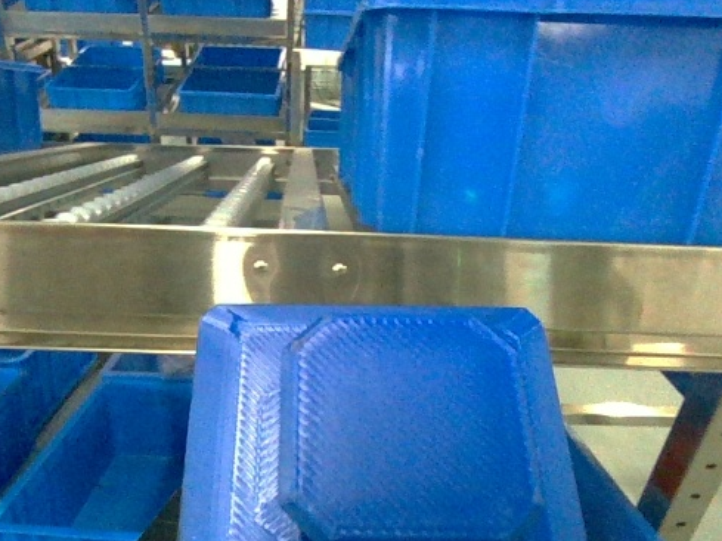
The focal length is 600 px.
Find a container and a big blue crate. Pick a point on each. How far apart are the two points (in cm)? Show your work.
Container: at (383, 535), depth ≈ 5.7 cm
Big blue crate: at (87, 498), depth ≈ 99.1 cm
Difference across the image ≈ 43.3 cm
Depth difference = 99.1 - 5.7 = 93.4 cm
Distance = √(difference across the image² + depth difference²) = √(43.3² + 93.4²) = 102.9 cm
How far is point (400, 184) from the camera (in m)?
0.419
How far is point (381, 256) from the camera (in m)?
0.426
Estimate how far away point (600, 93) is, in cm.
39.3
